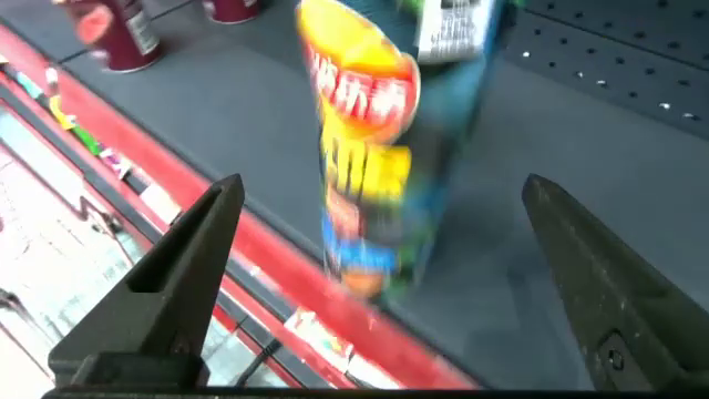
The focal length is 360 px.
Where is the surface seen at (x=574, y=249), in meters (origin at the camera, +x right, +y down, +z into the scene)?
(0.057, 0.012, 0.096)

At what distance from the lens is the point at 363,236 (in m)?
0.15

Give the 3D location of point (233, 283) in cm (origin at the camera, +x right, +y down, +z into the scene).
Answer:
(-23.0, 15.1, 68.8)

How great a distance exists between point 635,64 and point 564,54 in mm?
58

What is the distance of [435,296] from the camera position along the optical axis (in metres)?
0.23

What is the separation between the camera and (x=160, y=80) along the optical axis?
1.203ft

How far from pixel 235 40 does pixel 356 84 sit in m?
0.38

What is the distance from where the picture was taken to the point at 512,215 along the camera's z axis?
0.27m

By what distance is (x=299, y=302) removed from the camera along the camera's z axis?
0.853 ft

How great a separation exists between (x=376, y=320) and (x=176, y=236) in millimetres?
160

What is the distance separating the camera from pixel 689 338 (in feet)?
0.22

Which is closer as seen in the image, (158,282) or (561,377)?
(158,282)

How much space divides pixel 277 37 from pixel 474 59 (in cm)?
38.9

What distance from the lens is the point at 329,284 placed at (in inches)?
9.50

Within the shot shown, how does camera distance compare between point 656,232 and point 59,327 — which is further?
point 59,327

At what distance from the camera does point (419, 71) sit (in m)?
0.08

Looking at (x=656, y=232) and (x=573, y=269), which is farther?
(x=656, y=232)

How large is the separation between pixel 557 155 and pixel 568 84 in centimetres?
10.2

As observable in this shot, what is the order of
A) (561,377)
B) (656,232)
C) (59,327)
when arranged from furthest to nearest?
(59,327) → (656,232) → (561,377)

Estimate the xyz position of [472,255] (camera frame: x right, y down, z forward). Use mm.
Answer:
(80, 36, 250)

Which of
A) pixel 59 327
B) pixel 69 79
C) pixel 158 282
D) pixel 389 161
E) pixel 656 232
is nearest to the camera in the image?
pixel 158 282

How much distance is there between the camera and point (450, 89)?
0.09m

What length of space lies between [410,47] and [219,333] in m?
1.20
